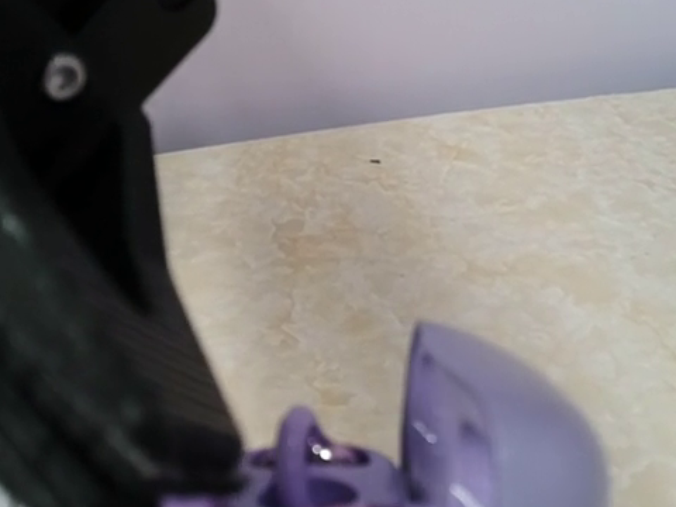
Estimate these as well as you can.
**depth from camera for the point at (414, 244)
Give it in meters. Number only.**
0.559

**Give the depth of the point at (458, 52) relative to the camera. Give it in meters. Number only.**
0.780

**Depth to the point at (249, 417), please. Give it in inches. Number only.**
16.5

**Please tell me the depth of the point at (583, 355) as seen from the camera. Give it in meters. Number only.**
0.443

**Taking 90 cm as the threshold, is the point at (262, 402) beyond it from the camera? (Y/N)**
N

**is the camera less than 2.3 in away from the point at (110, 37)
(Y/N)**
N

